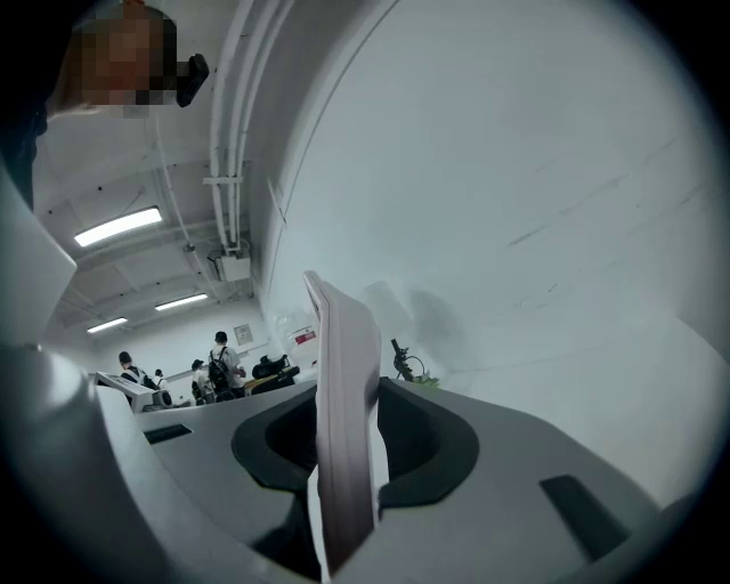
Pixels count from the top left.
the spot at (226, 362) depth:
205 cm
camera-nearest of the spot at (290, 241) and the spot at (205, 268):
the spot at (290, 241)
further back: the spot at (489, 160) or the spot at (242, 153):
the spot at (242, 153)
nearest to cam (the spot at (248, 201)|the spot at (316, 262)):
the spot at (316, 262)
